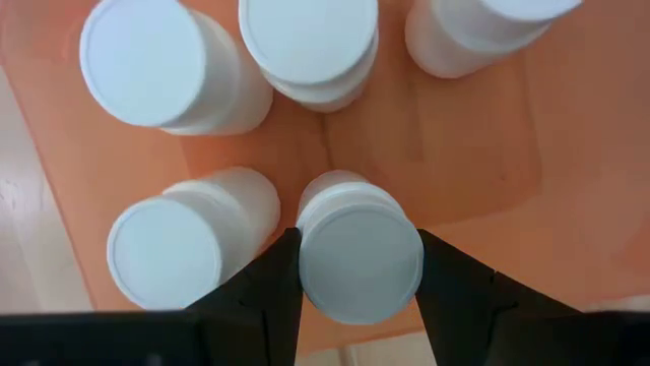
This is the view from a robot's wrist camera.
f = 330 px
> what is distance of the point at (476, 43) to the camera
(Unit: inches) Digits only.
3.9
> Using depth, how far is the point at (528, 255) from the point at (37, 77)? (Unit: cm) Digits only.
26.1
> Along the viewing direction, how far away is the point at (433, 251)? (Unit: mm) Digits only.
88
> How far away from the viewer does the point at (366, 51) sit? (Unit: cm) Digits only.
8.5
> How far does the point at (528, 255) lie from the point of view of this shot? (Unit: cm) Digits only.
16.2
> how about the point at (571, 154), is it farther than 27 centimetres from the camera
nope
